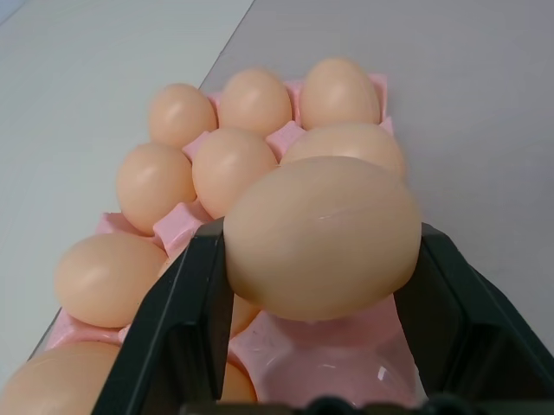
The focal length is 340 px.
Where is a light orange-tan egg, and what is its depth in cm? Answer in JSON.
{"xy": [322, 238], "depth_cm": 7.1}
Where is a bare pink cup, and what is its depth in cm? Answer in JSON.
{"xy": [320, 367], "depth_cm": 10.8}
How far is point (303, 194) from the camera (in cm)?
7.4
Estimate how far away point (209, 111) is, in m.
0.18
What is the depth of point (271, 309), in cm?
7.8
